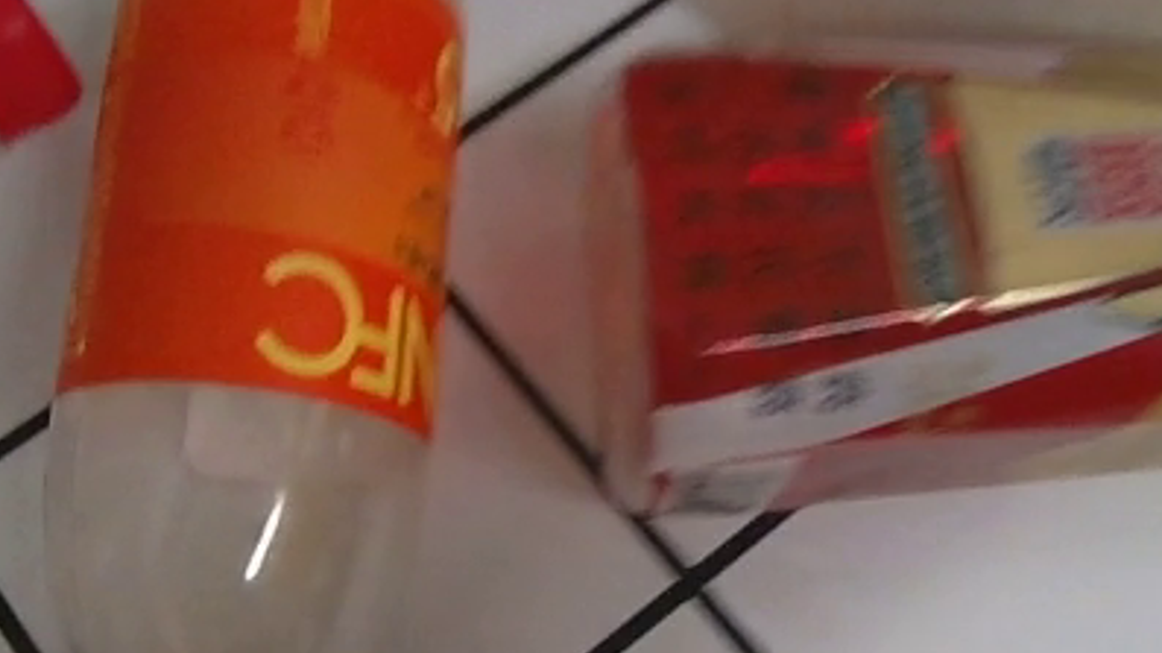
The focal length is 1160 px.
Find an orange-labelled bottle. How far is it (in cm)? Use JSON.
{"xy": [259, 300], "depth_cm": 16.2}
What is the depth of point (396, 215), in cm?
17.7
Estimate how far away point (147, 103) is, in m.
0.17
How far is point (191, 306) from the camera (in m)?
0.16
